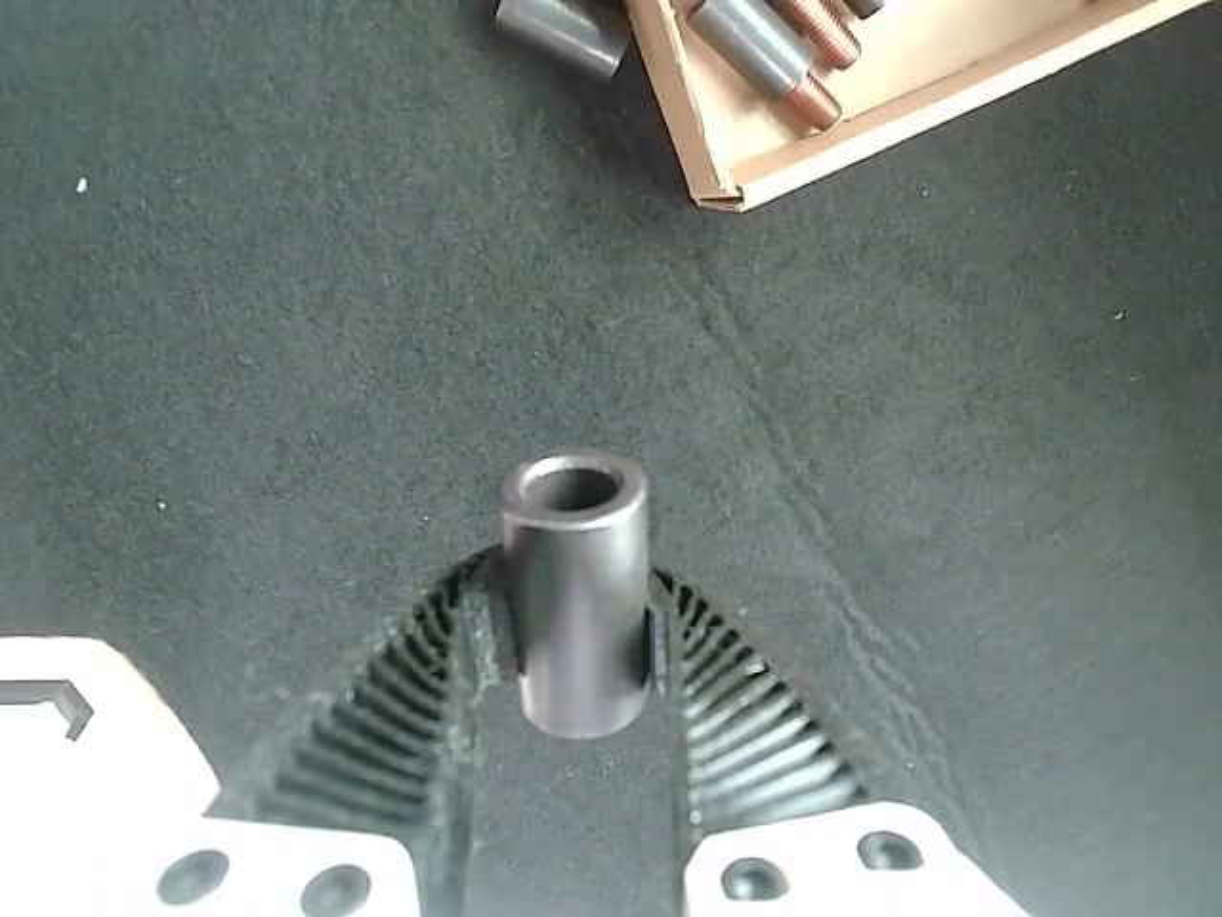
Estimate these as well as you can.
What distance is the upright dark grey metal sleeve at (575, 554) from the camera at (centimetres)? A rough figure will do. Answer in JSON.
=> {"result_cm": 11}
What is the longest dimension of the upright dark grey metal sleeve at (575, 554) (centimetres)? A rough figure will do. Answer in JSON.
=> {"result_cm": 4}
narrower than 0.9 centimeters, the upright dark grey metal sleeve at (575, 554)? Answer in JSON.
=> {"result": false}
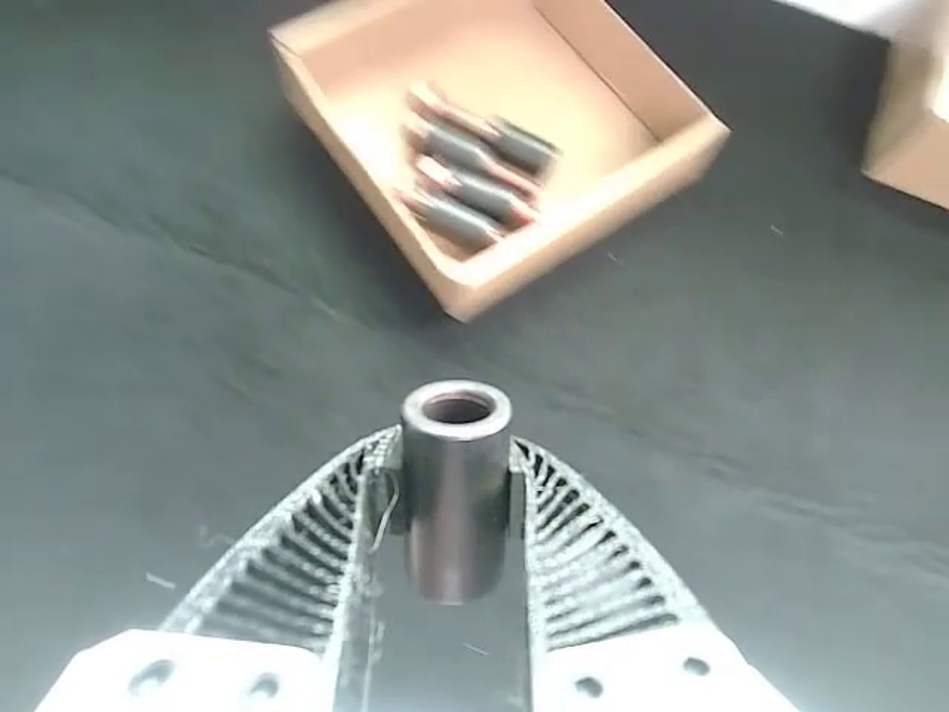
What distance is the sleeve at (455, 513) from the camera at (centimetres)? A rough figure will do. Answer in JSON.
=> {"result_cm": 12}
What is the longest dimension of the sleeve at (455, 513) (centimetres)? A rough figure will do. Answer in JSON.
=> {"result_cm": 4}
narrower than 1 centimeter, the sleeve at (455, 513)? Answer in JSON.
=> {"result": false}
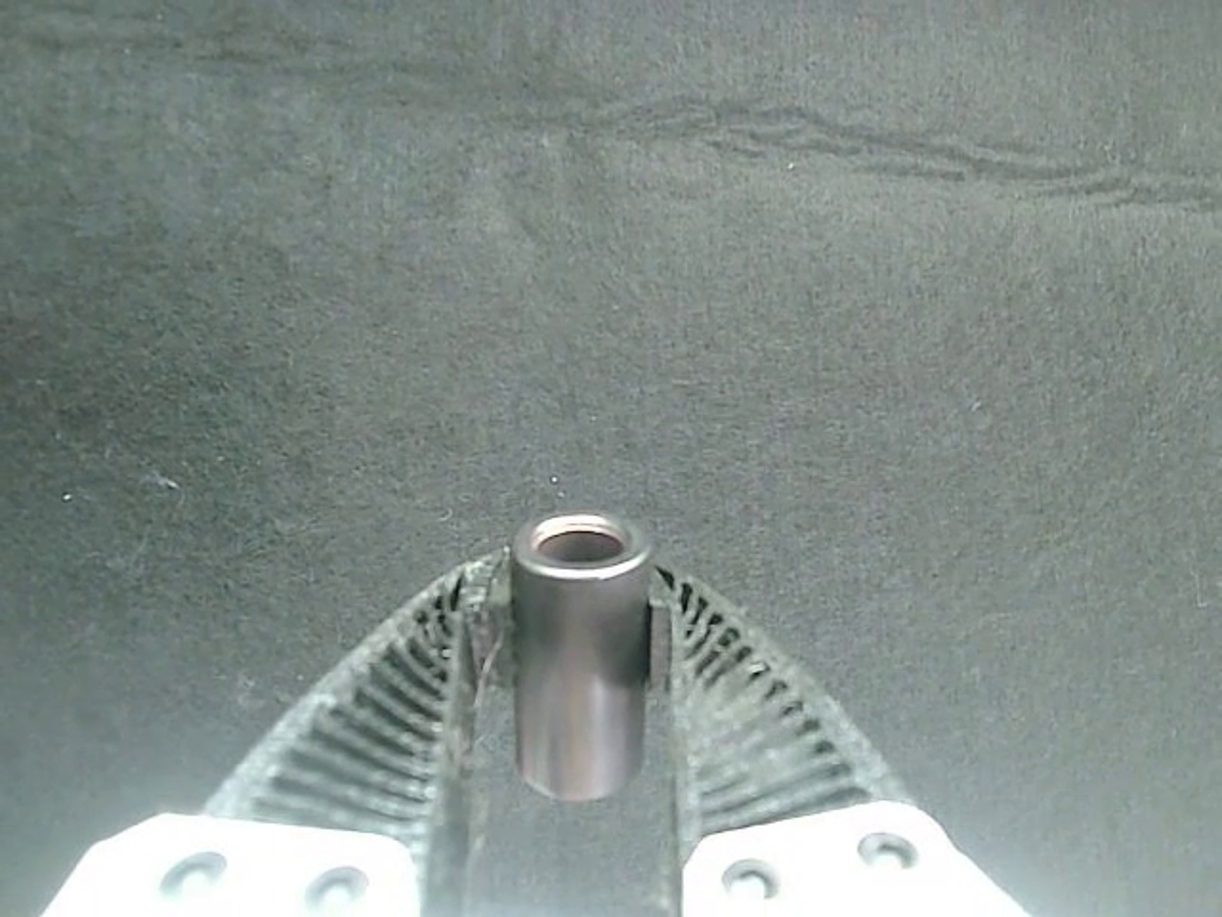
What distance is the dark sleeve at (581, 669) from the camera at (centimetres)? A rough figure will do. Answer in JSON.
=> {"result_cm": 12}
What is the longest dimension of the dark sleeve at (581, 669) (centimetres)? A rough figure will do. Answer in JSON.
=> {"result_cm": 4}
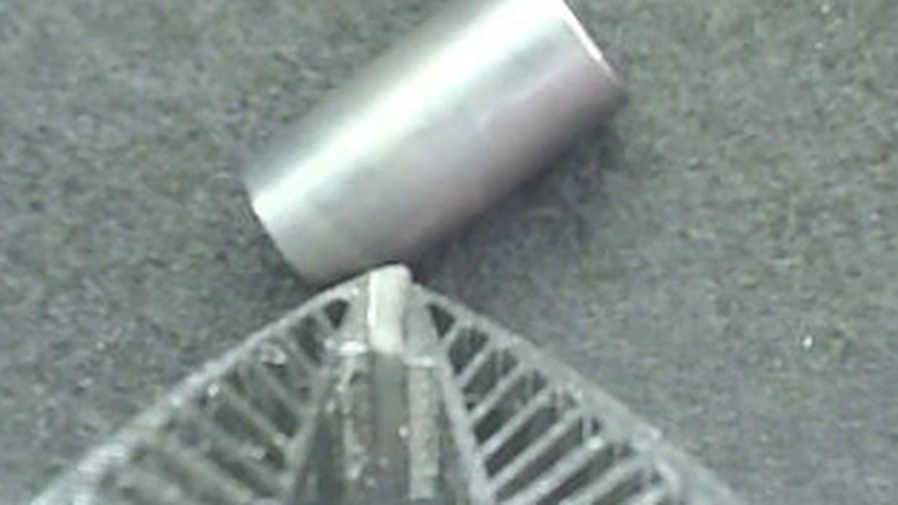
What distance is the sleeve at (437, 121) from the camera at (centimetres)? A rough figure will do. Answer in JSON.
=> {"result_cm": 14}
